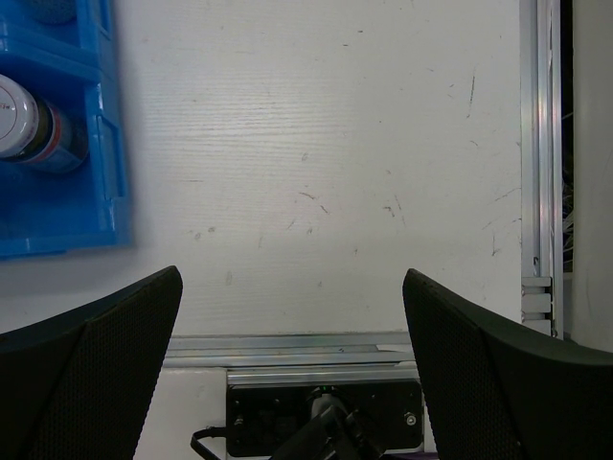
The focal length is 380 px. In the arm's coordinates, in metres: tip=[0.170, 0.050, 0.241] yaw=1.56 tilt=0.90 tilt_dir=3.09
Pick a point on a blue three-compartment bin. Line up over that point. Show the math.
Blue three-compartment bin: at (52, 215)
Where the gripper would land: (287, 254)
Offset right in the picture ≈ -0.230 m
Offset up in the picture ≈ 0.036 m
Picture right, in the arm's axes = (cos(yaw), sin(yaw)) = (cos(1.56), sin(1.56)) = (0.011, 1.000)
Picture up, in the arm's axes = (-sin(yaw), cos(yaw)) = (-1.000, 0.011)
Move = offset right × picture right + offset up × picture up = -0.230 × (0.011, 1.000) + 0.036 × (-1.000, 0.011) = (-0.039, -0.230) m
Target = tip + move = (0.170, 0.050) + (-0.039, -0.230) = (0.131, -0.180) m
Length of the move = √((-0.039)² + (-0.230)²) = 0.233 m
Lined up already (within 0.02 m)? 0.233 ≥ 0.02, so no
